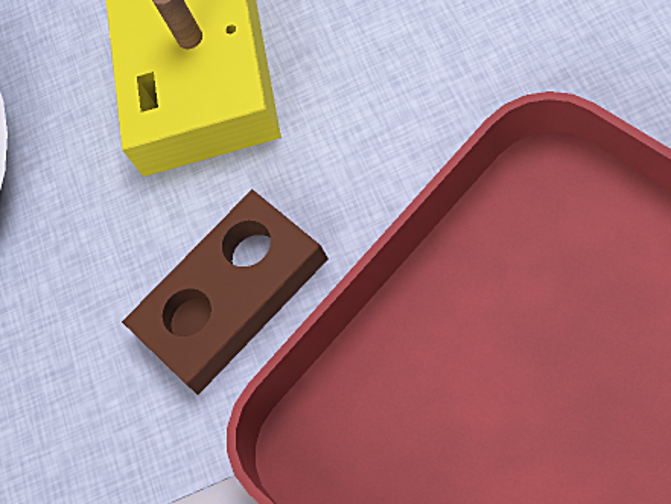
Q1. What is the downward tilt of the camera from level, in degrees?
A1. 62°

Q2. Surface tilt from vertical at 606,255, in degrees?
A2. 90°

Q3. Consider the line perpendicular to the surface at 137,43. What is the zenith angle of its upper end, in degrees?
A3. 0°

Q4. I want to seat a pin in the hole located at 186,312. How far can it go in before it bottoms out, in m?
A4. 0.009 m

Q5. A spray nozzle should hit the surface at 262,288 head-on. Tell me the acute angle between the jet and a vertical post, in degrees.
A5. 1°

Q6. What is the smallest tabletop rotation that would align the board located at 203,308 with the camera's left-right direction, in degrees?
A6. 45°

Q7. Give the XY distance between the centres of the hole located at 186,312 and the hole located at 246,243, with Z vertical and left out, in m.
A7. 0.033 m

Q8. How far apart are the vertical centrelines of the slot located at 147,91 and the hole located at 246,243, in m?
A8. 0.076 m

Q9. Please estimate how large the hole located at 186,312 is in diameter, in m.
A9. 0.019 m

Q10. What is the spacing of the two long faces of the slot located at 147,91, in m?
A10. 0.007 m

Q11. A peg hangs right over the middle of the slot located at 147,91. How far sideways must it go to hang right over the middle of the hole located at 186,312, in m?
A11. 0.092 m

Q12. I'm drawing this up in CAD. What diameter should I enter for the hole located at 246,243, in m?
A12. 0.019 m

